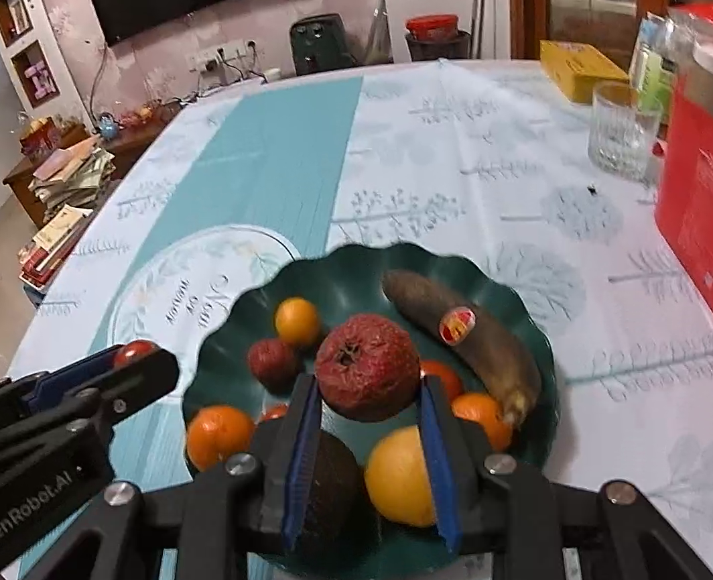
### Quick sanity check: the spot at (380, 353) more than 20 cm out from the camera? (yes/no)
No

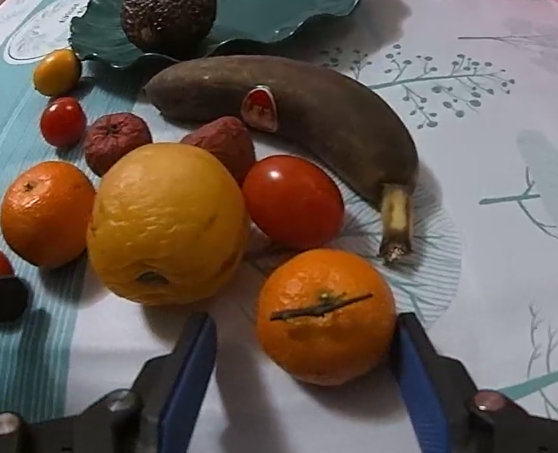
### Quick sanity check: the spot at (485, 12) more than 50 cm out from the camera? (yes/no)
No

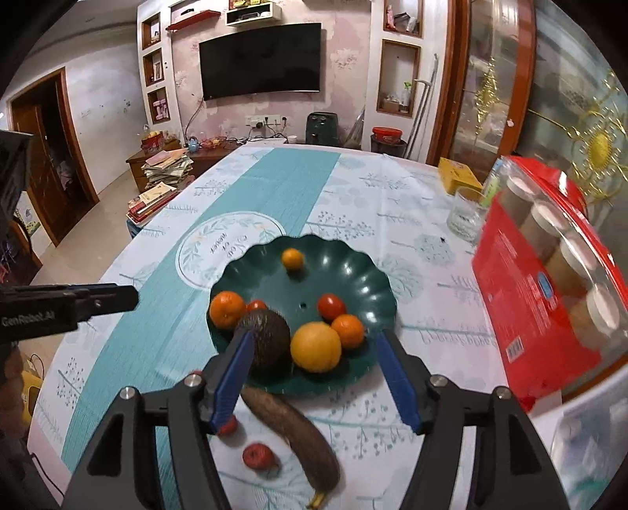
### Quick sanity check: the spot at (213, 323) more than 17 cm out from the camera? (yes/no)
Yes

